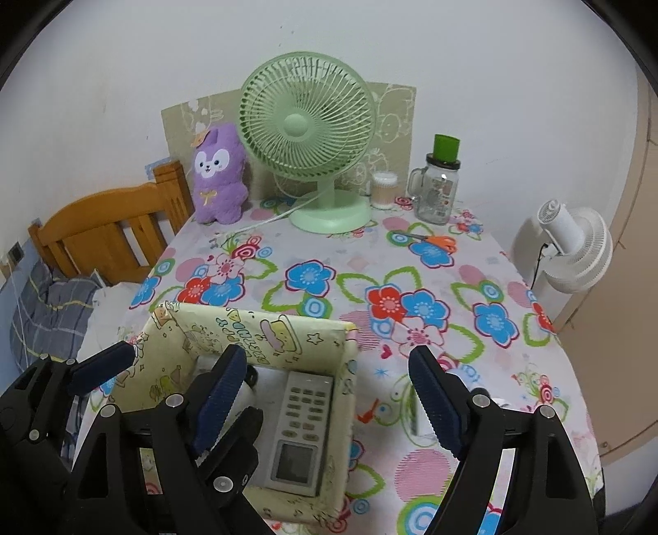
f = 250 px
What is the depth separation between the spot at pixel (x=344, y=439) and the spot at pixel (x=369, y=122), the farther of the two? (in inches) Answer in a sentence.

Measured from the camera, the spot at pixel (x=369, y=122) sits behind the spot at pixel (x=344, y=439) by 6.6 inches.

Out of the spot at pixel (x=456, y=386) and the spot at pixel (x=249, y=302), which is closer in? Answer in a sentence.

Comparing the spot at pixel (x=456, y=386) and the spot at pixel (x=249, y=302), the smaller distance from the camera belongs to the spot at pixel (x=456, y=386).

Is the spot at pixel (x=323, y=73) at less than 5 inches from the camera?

no

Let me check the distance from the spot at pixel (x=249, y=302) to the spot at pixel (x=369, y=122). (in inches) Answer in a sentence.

The straight-line distance between the spot at pixel (x=249, y=302) and the spot at pixel (x=369, y=122) is 12.1 inches.

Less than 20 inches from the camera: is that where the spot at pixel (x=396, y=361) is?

yes

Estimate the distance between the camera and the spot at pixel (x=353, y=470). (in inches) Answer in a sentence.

From the viewpoint of this photo, the spot at pixel (x=353, y=470) is 7.4 inches away.

